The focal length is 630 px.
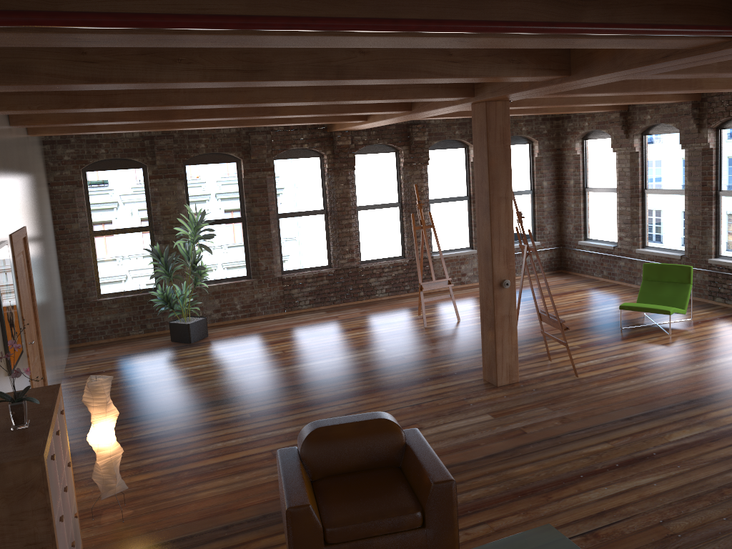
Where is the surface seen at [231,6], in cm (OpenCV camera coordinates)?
(-57, -101, 268)

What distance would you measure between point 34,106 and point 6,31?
116 inches

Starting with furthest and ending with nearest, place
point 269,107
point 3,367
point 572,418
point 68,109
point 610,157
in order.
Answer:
1. point 610,157
2. point 269,107
3. point 572,418
4. point 68,109
5. point 3,367

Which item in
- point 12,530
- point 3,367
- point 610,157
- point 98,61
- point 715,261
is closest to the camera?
point 12,530

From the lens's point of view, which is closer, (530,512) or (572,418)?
(530,512)

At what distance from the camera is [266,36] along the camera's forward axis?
2.77m

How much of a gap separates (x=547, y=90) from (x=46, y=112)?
14.3 feet

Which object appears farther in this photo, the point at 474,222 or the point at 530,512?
the point at 474,222

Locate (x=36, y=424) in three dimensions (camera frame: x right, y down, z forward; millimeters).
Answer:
(-1852, 1009, 3555)

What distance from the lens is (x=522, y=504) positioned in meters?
4.62

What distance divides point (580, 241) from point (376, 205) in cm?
420

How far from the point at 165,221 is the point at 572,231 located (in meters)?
7.80

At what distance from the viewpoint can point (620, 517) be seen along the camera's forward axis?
4373 millimetres

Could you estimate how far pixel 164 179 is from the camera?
10048 mm

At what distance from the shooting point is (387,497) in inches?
160

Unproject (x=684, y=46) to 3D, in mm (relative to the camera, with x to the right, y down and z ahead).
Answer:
(1956, -1223, 3890)

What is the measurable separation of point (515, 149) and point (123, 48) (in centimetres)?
988

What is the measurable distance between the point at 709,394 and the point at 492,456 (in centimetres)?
260

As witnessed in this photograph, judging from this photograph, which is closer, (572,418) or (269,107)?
(572,418)

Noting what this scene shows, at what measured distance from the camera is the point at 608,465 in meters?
5.09

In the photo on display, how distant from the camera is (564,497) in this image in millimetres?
4668

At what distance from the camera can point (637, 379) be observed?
22.7 feet

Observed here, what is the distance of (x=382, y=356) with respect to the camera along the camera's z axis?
831cm
